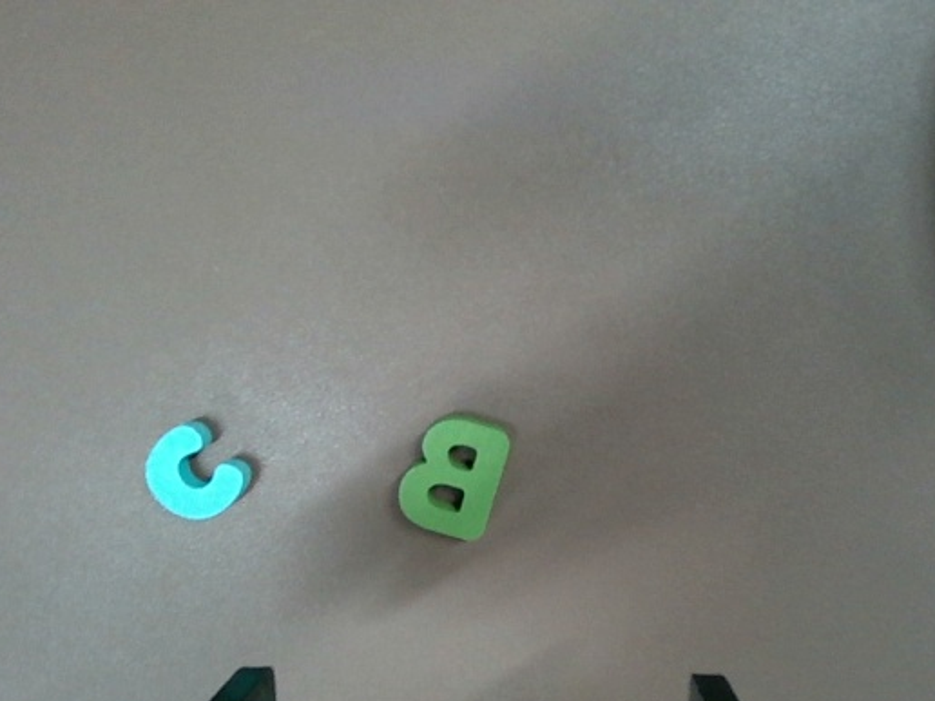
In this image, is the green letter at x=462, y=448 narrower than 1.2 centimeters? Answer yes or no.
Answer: No
